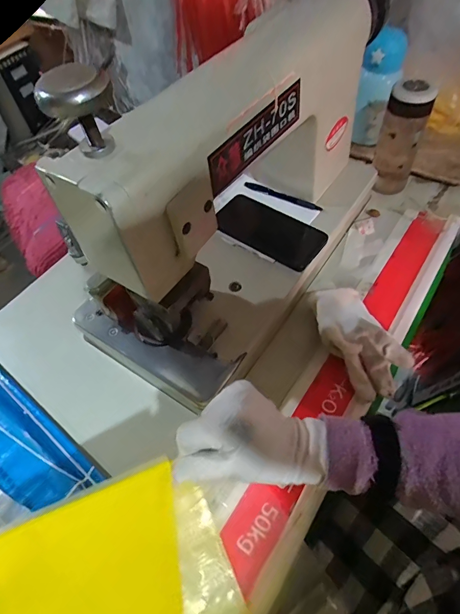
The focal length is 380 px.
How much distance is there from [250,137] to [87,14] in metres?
1.382

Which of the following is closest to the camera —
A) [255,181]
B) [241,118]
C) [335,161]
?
[241,118]

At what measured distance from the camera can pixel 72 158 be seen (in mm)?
306

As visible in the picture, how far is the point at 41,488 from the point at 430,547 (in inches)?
17.62

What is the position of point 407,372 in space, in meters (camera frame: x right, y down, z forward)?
(0.597, 0.221, 1.272)

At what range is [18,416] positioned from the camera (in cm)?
48.4

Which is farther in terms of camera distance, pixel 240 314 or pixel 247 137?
pixel 240 314

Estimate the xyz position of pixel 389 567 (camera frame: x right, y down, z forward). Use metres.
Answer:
(0.186, 0.304, 0.437)

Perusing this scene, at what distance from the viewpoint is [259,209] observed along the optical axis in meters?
0.615

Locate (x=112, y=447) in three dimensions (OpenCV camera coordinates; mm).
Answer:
(-146, 174, 474)

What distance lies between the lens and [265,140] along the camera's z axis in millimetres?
416

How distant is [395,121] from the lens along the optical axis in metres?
0.598

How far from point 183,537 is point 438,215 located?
0.622 m

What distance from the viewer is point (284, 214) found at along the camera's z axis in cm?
58.7

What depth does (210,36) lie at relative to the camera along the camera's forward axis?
1.017 metres

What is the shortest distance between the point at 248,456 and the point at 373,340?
256mm

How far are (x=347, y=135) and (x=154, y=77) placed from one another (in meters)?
1.116

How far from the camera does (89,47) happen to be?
1.466 m

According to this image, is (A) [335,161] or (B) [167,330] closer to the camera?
(B) [167,330]

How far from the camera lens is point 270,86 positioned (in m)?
0.392

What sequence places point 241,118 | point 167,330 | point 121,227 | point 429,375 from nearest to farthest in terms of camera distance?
point 121,227
point 241,118
point 167,330
point 429,375

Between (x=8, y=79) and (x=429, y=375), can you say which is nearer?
(x=429, y=375)

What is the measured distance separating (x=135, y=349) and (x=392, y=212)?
19.12 inches
